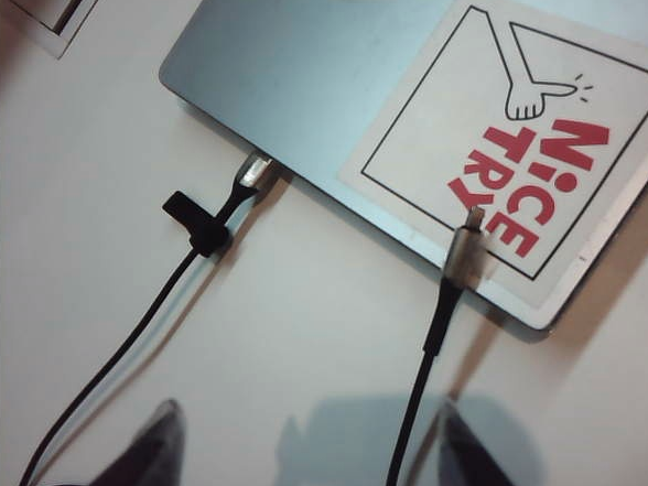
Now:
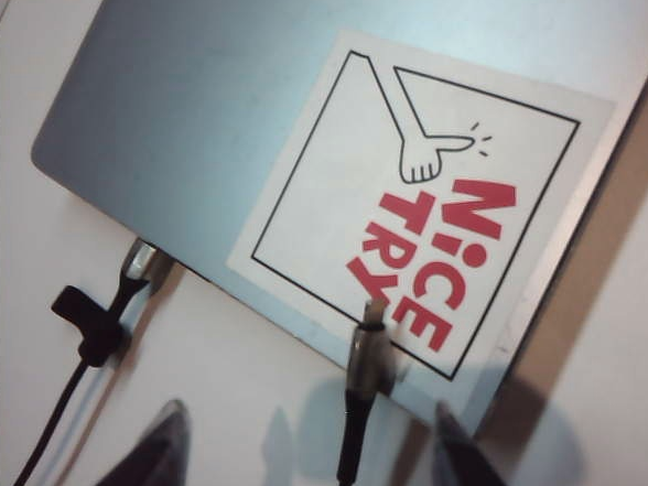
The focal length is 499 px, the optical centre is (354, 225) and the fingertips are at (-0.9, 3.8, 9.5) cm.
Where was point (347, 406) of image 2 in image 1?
[441, 291]
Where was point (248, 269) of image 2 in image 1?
[357, 182]
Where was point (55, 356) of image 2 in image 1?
[159, 251]
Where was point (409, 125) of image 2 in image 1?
[518, 71]
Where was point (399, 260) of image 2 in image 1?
[496, 182]
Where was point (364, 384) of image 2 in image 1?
[459, 274]
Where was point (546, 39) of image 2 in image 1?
out of view
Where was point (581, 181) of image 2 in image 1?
out of view
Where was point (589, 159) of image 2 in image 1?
out of view
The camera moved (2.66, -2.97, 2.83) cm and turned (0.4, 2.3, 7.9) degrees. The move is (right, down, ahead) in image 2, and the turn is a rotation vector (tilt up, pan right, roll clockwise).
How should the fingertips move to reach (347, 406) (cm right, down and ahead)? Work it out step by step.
Match in image 1: (441, 291)
Lens distortion: small
Without the rotation = (441, 291) rotated by (-0.4, -2.3, -7.9) degrees = (429, 283)
Shift in y = 283 − 406 = -123 px
Pixels from centre = 283 − 225 = 58 px
Depth = (focal length × move down − pixels from centre × move ahead) ÷ shift = (499 × (-2.97) − 58 × 2.83) ÷ (-123) = (-1482.03 − 164.14) ÷ (-123) = -1646.17 ÷ (-123) = 13.4 cm
Right of the camera = (x − centre x) × depth ÷ focal length = (347 − 354) × 13.4 ÷ 499 = -0.2 cm
Down from the camera = (y − centre y) × depth ÷ focal length = (406 − 225) × 13.4 ÷ 499 = 4.9 cm
From the fingertips = (right, down, depth) − fingertips = (-0.2, 4.9, 13.4) − (-0.9, 3.8, 9.5) = (0.7, 1.1, 3.9) cm
If I closed now, would that point be between the fingertips? no
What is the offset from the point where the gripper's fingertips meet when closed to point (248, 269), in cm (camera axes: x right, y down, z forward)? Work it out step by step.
Match in image 1: (357, 182)
Lens distortion: small
Without the rotation = (357, 182) rotated by (-0.4, -2.3, -7.9) degrees = (331, 187)
Shift in x = 331 − 248 = 83 px
Pixels from centre = 331 − 354 = -23 px
Depth = (focal length × move right − pixels from centre × move ahead) ÷ shift = (499 × 2.66 − (-23) × 2.83) ÷ 83 = (1327.34 − (-65.09)) ÷ 83 = 1392.43 ÷ 83 = 16.8 cm
Right of the camera = (x − centre x) × depth ÷ focal length = (248 − 354) × 16.8 ÷ 499 = -3.6 cm
Down from the camera = (y − centre y) × depth ÷ focal length = (269 − 225) × 16.8 ÷ 499 = 1.5 cm
From the fingertips = (right, down, depth) − fingertips = (-3.6, 1.5, 16.8) − (-0.9, 3.8, 9.5) = (-2.7, -2.3, 7.3) cm
If I closed now, would that point be between the fingertips? no
